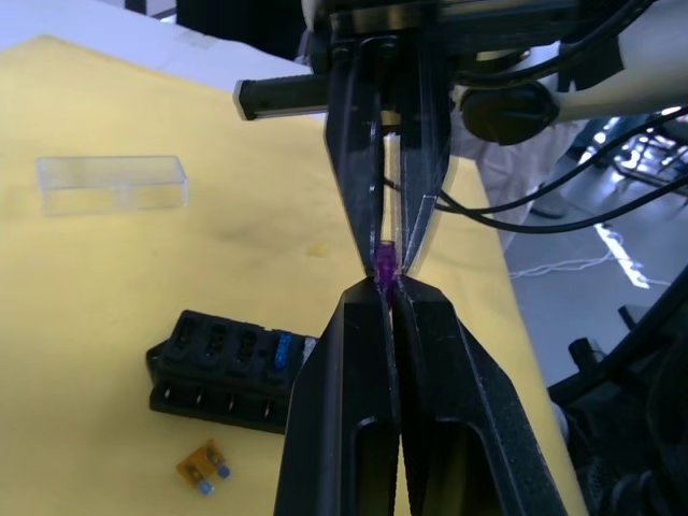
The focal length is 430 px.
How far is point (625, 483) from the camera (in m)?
0.337
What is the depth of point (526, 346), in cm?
31.4
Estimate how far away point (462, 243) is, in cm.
39.4
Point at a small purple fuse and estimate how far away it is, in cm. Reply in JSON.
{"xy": [385, 257], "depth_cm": 9.4}
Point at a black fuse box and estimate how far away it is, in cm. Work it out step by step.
Location: (228, 371)
Opposite edges: (215, 421), (237, 322)
Size in the image = √((237 − 215)² + (421 − 322)²) = 101 px
Physical size ≈ 4.8 cm
Distance = focal length × physical size ÷ size in the image = 430 × 4.8 ÷ 101 = 20.4 cm
